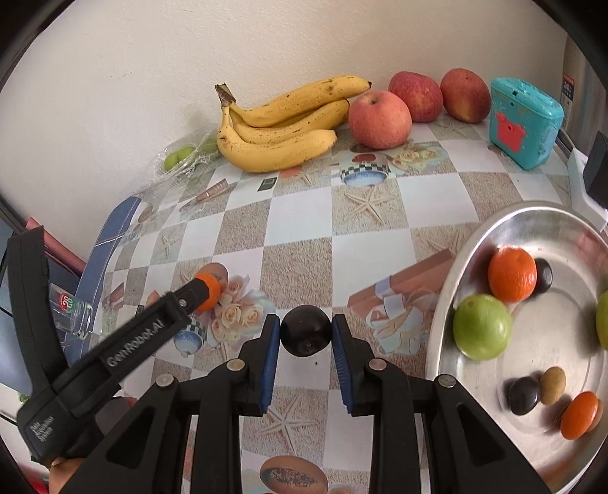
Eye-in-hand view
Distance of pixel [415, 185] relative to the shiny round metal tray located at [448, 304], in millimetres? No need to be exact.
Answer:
129 mm
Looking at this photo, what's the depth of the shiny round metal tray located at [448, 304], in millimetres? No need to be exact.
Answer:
112 mm
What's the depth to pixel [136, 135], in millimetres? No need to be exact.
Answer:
370 mm
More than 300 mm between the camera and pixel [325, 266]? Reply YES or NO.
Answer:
NO
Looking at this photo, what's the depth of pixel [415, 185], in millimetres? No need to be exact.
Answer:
195 mm
